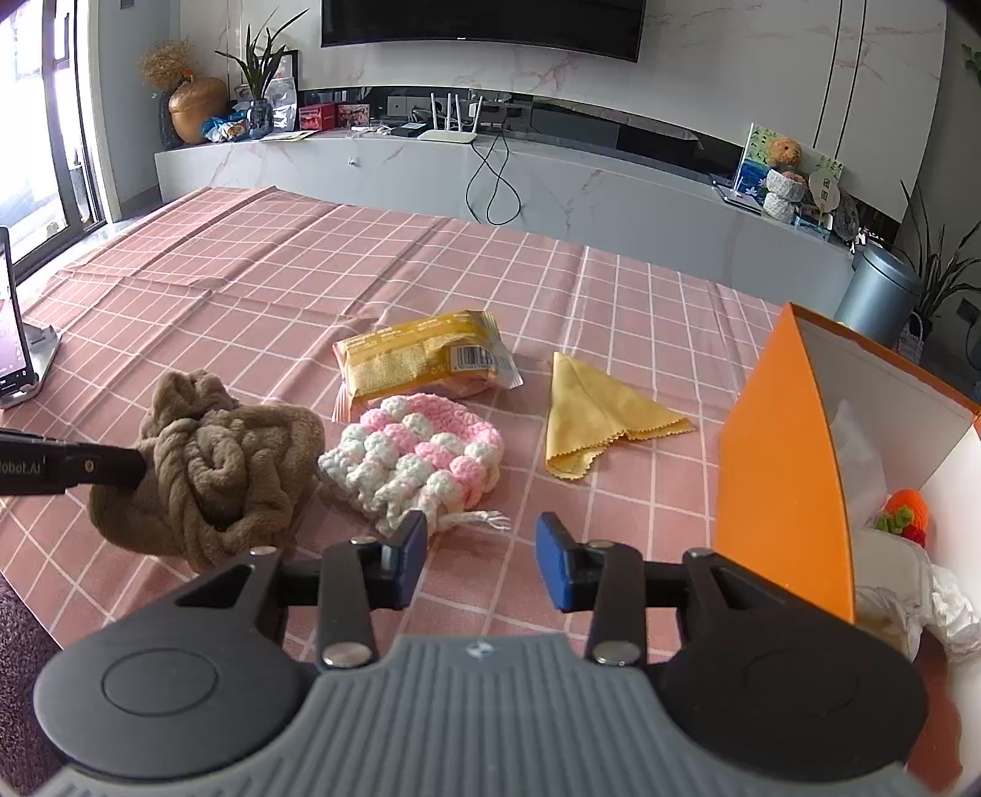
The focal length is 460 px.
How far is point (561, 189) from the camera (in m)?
1.34
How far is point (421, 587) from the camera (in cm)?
21.4
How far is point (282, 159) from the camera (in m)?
1.53
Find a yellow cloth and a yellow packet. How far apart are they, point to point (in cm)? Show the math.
Yellow cloth: at (594, 411), depth ~ 29.7 cm
Yellow packet: at (454, 355), depth ~ 29.4 cm
Difference in the image plane ~ 9.8 cm
Depth difference = 29.7 - 29.4 = 0.3 cm
Straight-line distance = sqrt(difference in the image plane**2 + depth difference**2) = sqrt(9.8**2 + 0.3**2) = 9.8 cm
